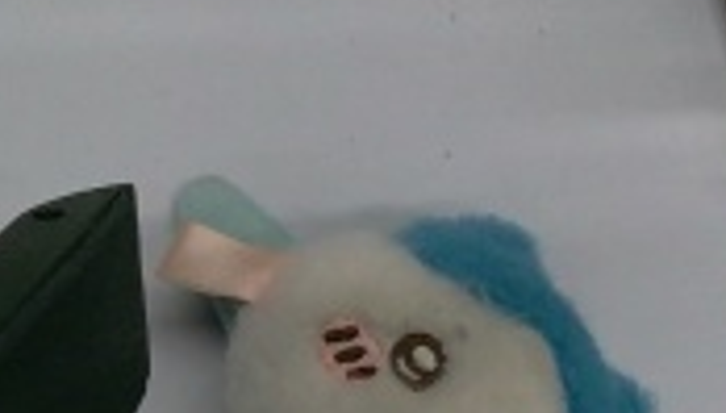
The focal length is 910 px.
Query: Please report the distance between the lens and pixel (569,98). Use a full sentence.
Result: Measured from the camera, pixel (569,98) is 17.9 centimetres away.
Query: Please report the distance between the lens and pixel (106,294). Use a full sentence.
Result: Measured from the camera, pixel (106,294) is 9.1 centimetres away.
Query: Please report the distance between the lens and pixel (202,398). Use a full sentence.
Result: Measured from the camera, pixel (202,398) is 14.5 centimetres away.
